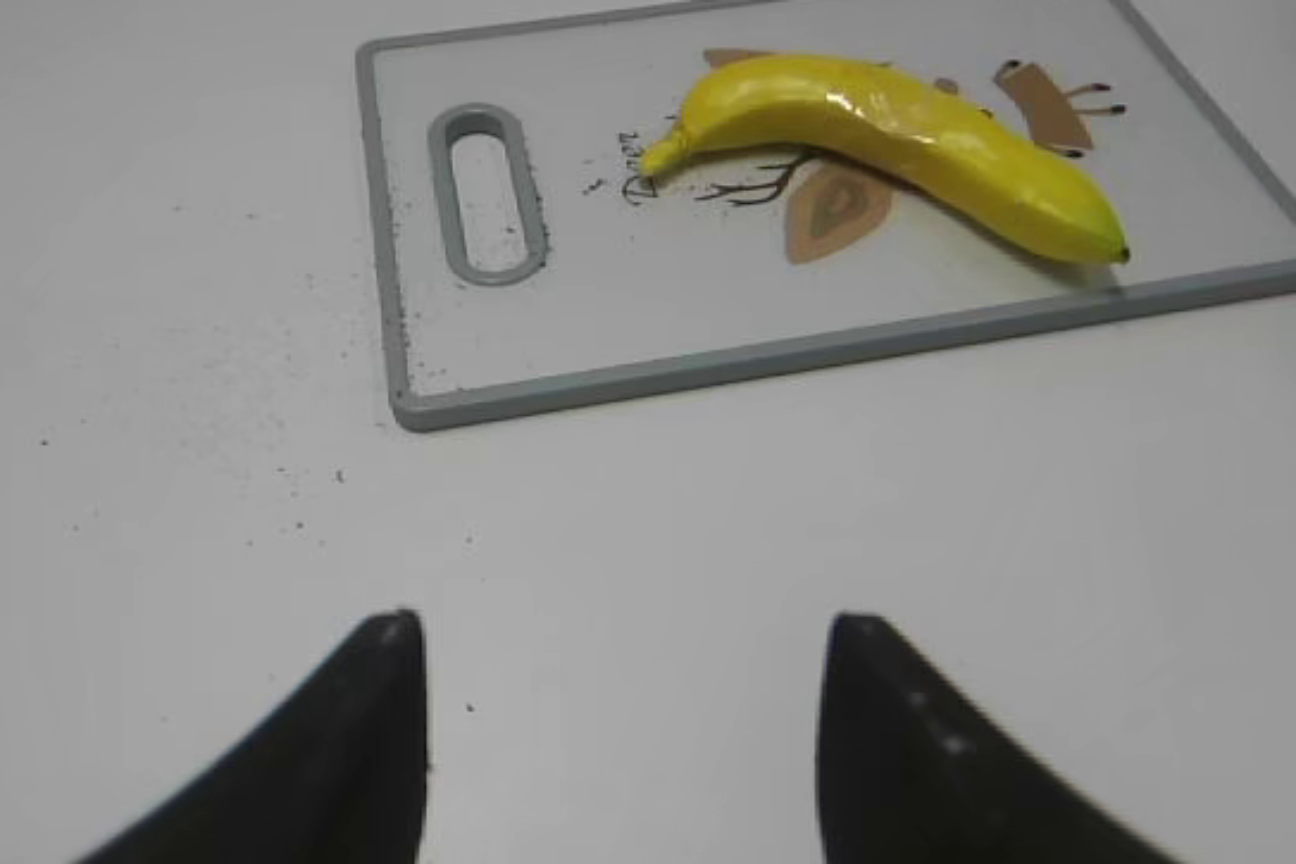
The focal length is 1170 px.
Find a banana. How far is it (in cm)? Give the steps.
Pixel: (894, 127)
Opposite edges: (681, 105), (1102, 190)
Span in the image = √((1102 - 681)² + (190 - 105)²) = 429 px
True span ≈ 16.4 cm
Depth = focal length × true span / span in the image = 1170 × 16.4 / 429 = 44.7 cm
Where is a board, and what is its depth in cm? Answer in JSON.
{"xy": [551, 382], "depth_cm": 41.8}
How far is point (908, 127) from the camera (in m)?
0.456
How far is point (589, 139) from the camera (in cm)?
50.7
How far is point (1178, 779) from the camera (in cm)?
32.7
